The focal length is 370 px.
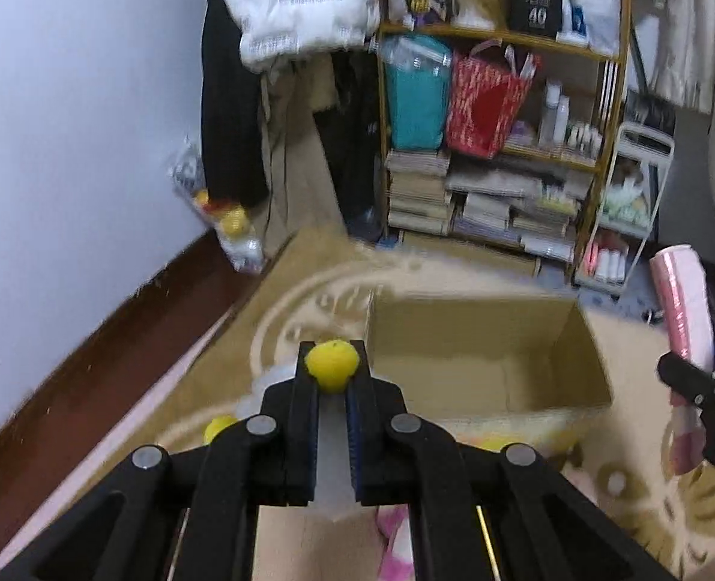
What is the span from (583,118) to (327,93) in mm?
851

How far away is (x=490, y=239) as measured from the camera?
116.2cm

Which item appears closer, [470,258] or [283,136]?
[283,136]

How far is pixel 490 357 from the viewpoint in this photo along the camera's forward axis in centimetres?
45.6

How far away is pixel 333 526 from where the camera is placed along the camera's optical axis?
1.063ft

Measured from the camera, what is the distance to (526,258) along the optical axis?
117.3cm

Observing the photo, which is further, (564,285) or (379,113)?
(564,285)

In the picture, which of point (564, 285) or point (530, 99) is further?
point (564, 285)

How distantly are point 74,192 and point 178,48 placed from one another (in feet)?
1.821

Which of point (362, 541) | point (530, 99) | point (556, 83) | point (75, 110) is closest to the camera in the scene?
point (362, 541)

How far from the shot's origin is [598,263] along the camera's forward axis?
3.467 feet

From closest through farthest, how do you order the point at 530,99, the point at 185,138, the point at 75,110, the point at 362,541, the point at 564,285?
the point at 362,541 → the point at 75,110 → the point at 530,99 → the point at 185,138 → the point at 564,285

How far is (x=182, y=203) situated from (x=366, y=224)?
684mm

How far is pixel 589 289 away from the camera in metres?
1.111

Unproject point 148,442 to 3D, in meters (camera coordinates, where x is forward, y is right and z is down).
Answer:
(0.394, -0.262, 0.202)

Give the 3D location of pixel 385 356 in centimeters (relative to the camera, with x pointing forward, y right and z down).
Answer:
(46.3, 3.5, 8.4)

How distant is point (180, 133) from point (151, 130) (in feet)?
0.364

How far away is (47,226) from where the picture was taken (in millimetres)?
739

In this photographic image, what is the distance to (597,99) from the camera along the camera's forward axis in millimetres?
899

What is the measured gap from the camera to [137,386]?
3.190 feet

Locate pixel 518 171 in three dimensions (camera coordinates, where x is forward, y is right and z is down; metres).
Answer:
(1.058, 0.520, -0.367)

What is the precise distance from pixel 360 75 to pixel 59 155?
95.8 cm

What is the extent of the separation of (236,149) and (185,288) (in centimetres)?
58.2
